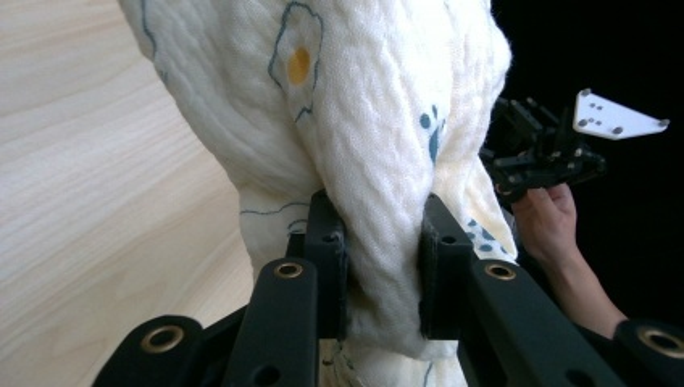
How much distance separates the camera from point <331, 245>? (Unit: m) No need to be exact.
approximately 0.08 m
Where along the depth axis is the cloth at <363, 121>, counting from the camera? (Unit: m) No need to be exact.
approximately 0.08 m
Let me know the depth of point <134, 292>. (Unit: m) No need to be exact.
approximately 0.21 m
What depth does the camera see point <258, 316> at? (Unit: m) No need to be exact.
approximately 0.06 m
